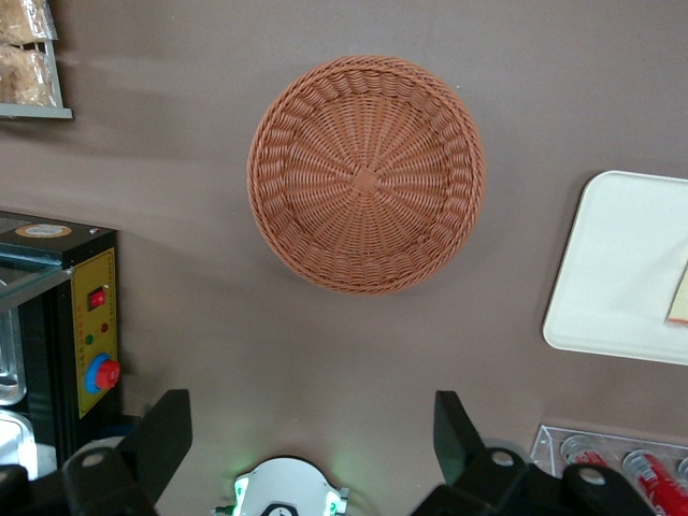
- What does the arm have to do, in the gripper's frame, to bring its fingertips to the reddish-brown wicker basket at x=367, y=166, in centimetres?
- 4.1cm right, then 11.5cm up, then 41.0cm forward
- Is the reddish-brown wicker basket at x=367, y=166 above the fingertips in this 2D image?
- yes
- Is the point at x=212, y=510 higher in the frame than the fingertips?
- no
